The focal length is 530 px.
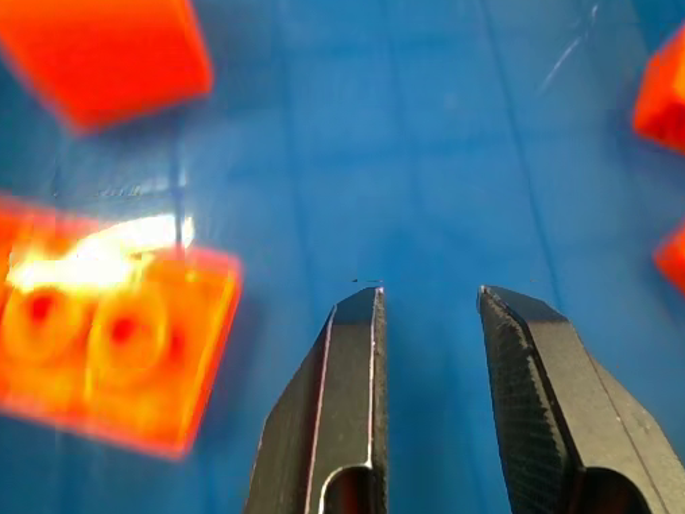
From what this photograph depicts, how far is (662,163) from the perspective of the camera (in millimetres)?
142

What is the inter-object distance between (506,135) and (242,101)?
7.1 cm

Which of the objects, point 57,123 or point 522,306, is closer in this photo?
point 522,306

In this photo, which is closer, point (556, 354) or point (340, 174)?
point (556, 354)

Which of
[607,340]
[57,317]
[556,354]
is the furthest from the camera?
[607,340]

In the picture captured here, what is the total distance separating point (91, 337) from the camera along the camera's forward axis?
9.5cm

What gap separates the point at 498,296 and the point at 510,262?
0.043 meters

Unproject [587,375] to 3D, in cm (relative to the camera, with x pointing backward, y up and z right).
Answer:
(-6.9, -1.6, 3.2)

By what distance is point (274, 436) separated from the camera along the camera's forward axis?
0.218 ft

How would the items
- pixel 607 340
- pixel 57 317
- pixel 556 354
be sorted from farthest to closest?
pixel 607 340 → pixel 57 317 → pixel 556 354

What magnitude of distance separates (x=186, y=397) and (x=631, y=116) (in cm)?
13.6

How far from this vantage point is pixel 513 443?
0.256ft

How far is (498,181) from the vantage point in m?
0.138

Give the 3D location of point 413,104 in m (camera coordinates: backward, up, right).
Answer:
(-0.142, 0.041, 0.019)

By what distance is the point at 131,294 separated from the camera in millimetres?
99

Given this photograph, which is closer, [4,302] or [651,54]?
[4,302]

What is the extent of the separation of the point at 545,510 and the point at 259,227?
8.6 cm

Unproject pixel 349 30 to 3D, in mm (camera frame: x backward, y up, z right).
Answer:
(-148, 63, 2)

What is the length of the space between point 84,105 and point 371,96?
0.233 feet

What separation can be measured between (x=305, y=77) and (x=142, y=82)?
42mm

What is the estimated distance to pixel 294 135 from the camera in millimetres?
137

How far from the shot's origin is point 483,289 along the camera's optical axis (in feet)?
0.319

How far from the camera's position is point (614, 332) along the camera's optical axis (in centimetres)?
12.8
